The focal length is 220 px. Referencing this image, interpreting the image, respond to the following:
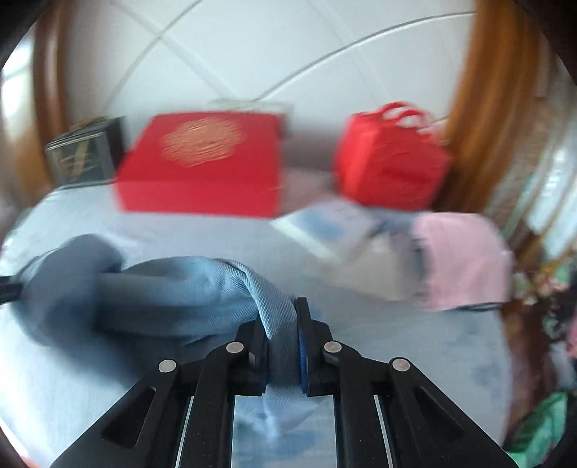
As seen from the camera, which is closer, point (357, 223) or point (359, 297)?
point (359, 297)

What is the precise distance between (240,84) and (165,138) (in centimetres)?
35.1

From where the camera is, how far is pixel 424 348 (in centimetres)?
27.5

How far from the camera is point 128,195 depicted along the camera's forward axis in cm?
36.7

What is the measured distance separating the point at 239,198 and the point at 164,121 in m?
0.302

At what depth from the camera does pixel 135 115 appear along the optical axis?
57.8 cm

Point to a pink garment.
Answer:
(465, 259)

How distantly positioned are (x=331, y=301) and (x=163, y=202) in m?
0.360

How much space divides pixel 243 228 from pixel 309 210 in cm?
13.9

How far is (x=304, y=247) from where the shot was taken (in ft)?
1.265

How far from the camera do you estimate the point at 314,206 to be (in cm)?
45.4

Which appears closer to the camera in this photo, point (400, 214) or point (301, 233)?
point (301, 233)

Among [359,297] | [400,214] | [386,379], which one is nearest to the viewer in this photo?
[386,379]

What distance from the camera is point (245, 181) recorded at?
0.374 m

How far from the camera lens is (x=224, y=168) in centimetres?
37.9

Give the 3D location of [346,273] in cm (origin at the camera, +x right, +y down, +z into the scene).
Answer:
(10.3, 4.9, 35.9)

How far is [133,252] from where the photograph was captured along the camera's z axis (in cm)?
33.9

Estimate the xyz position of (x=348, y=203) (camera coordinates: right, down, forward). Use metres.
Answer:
(0.140, -0.089, 0.467)
